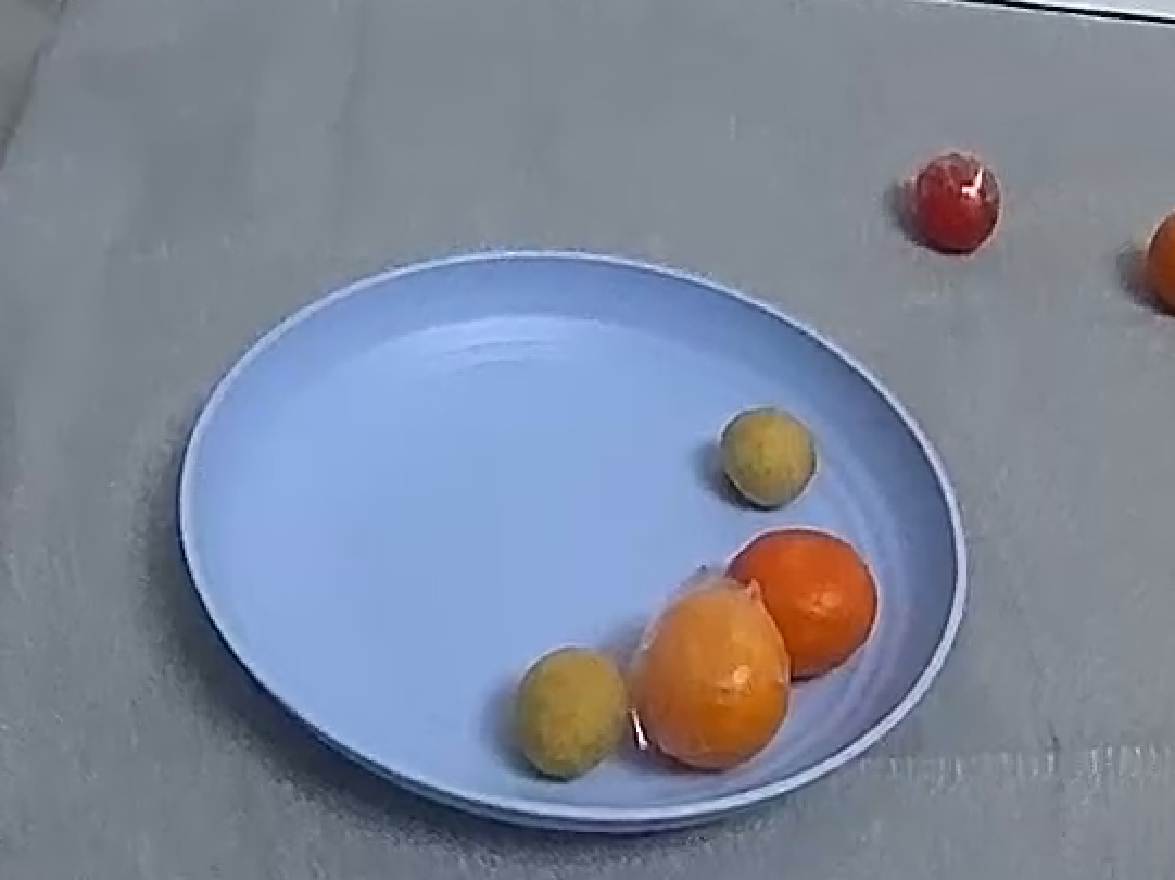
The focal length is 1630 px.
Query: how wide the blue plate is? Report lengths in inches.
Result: About 7.8 in, judging by the image.
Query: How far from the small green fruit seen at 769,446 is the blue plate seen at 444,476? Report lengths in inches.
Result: I get 3.4 in.
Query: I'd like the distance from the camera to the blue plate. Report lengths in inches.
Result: Estimated at 17.1 in.
